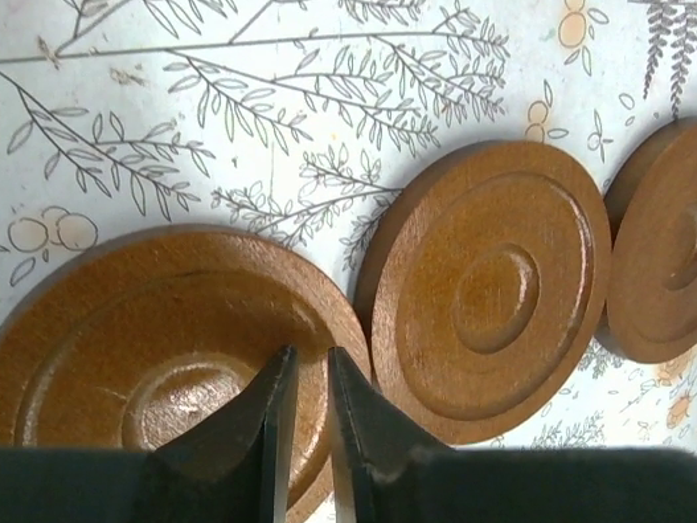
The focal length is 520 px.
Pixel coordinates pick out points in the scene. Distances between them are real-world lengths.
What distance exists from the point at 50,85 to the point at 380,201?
0.092 meters

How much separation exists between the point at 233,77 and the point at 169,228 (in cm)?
4.1

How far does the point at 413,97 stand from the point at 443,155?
2.2 cm

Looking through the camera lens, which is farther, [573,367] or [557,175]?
[573,367]

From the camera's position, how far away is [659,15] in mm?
200

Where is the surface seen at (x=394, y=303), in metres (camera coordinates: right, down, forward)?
(0.014, 0.013, 0.160)

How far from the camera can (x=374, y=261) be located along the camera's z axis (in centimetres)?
15.7

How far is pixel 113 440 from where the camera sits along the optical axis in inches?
5.04

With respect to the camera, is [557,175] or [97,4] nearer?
[97,4]

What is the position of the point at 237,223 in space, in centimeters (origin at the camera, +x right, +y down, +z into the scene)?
(-3.0, -1.0, 14.0)

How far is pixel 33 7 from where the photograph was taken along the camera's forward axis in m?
0.107

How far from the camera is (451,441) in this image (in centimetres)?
18.5

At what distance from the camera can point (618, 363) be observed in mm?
247

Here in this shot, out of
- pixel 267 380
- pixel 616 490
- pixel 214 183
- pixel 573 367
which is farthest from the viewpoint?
pixel 573 367

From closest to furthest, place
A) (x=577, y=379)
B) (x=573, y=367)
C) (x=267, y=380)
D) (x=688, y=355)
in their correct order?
(x=267, y=380), (x=573, y=367), (x=577, y=379), (x=688, y=355)

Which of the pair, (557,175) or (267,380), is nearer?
(267,380)

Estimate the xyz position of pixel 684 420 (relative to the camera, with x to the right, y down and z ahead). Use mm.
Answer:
(190, 90, 293)

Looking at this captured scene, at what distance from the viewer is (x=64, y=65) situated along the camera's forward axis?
0.112 meters

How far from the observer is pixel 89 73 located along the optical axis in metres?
0.115

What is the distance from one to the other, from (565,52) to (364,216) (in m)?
0.093

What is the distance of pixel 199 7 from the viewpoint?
12.3cm

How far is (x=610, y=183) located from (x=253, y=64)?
0.151m

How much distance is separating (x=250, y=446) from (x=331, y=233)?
3.47 inches
